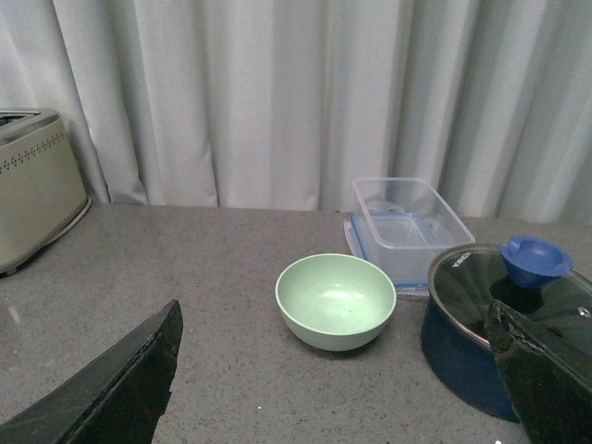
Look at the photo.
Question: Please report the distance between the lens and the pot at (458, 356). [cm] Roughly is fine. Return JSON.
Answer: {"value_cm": 34}

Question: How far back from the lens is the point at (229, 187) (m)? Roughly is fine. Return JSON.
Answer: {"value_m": 0.69}

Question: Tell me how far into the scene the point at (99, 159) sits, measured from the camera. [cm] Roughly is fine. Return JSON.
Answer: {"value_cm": 66}

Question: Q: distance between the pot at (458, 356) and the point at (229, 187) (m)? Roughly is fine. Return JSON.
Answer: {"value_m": 0.49}

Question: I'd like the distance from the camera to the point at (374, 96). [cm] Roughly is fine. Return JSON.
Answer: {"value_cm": 59}

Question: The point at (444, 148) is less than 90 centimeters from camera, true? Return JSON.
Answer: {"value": true}

